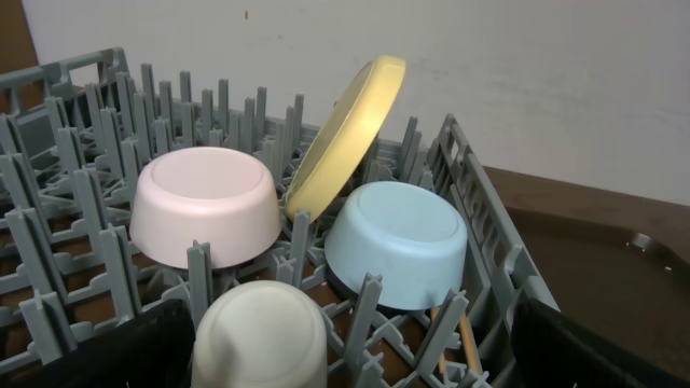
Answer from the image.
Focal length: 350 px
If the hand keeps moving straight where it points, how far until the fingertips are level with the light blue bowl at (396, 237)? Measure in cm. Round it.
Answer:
13 cm.
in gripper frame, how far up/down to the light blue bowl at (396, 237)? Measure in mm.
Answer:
61 mm down.
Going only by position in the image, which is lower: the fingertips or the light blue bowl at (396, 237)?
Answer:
The fingertips.
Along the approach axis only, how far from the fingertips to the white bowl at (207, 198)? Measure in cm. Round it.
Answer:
15 cm.
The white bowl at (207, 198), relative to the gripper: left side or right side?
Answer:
Left.
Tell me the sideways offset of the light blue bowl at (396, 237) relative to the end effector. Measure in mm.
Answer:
34 mm right.
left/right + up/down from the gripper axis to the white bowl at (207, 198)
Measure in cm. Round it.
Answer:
10 cm left and 4 cm down.
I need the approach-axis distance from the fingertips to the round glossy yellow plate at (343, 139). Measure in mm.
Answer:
172 mm.
